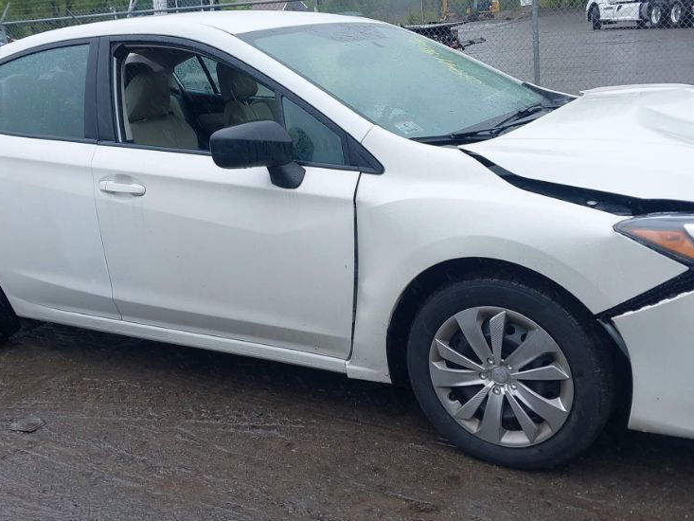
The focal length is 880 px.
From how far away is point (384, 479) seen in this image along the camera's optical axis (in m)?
3.31

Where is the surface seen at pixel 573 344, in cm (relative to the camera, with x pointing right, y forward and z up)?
(76, 296, -28)

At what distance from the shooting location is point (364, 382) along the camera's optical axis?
13.7ft

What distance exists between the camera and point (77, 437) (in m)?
3.85

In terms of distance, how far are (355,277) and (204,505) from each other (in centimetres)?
101

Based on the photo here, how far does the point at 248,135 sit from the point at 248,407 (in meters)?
1.31

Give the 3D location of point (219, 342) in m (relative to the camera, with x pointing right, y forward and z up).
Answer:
(-0.56, 3.88, -0.36)

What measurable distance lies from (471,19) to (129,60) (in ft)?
28.2

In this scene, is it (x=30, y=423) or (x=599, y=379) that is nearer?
(x=599, y=379)

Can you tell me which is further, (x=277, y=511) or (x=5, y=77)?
(x=5, y=77)

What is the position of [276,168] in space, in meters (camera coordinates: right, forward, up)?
(-0.27, 3.44, 0.36)

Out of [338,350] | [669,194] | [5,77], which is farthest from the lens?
[5,77]

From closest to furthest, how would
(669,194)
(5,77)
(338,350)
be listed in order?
(669,194)
(338,350)
(5,77)

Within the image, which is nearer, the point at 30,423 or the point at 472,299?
the point at 472,299

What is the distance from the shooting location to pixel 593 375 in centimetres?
295

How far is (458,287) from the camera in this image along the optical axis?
3.15 meters

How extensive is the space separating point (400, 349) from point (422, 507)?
625mm

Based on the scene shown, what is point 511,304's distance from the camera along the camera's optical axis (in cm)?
305

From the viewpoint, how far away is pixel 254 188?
11.7 ft

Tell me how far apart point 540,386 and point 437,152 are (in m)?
0.93

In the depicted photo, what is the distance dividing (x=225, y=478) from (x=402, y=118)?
5.23 ft

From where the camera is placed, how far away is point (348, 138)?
342cm

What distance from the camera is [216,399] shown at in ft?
13.4
